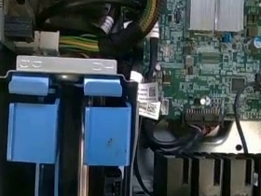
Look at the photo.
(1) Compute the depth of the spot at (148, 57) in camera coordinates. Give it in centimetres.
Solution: 25.7 centimetres, roughly.
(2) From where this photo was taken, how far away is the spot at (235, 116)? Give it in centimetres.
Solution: Roughly 29.8 centimetres from the viewpoint.
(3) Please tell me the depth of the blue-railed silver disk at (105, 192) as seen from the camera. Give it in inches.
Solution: About 6.7 inches from the camera.
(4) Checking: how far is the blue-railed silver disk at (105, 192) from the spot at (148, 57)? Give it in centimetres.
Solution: Close to 11.6 centimetres.
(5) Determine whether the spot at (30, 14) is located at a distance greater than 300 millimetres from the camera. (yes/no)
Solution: No
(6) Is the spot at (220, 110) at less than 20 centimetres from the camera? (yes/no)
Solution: No
